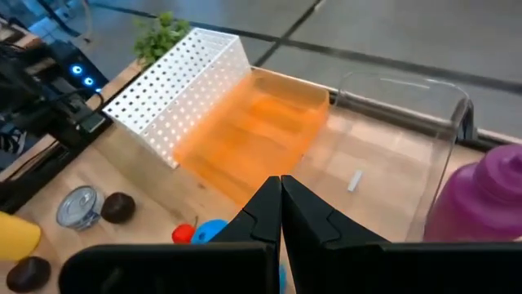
If the camera rolled a full turn around its lens axis, which side of the image would the white perforated tray located at (x=143, y=103) be on, right or left? left
Pushing it toward the image centre, which direction does the white perforated tray located at (x=143, y=103) go: left or right? right
Should a planner that only sees the left half of the picture be able to grasp the magenta bottle located at (x=475, y=212)? no
